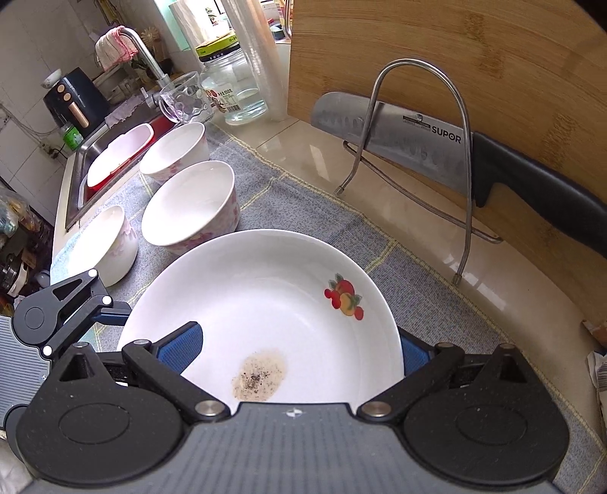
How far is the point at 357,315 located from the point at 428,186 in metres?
0.121

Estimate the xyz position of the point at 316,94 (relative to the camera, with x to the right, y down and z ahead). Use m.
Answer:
(0.021, -0.157, 0.235)

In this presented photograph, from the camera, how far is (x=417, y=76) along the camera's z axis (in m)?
0.148

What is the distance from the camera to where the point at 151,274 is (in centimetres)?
28.5

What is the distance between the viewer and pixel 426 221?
0.231 metres

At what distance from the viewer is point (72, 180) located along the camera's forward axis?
1.956 feet

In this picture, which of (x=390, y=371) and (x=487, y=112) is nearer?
(x=390, y=371)

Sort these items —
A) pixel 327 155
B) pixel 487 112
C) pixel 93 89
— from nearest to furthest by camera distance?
pixel 487 112
pixel 327 155
pixel 93 89

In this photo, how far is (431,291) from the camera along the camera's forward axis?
0.198m

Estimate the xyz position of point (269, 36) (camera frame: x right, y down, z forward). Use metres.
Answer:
(-0.033, -0.291, 0.283)

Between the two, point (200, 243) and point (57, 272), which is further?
point (57, 272)

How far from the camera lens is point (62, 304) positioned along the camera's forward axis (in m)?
0.147

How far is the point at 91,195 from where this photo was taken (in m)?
0.501

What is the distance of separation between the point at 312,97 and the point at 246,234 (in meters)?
0.172

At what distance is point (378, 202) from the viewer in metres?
0.255

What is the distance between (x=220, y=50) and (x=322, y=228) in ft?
1.017

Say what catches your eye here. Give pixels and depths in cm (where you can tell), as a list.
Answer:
- wire rack [417,152]
- flowered bowls [190,205]: 30.1 cm
- worktop [304,152]: 32.8 cm
- sink [95,143]: 79.0 cm
- cutting board [474,76]: 11.7 cm

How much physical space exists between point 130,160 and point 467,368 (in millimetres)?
623
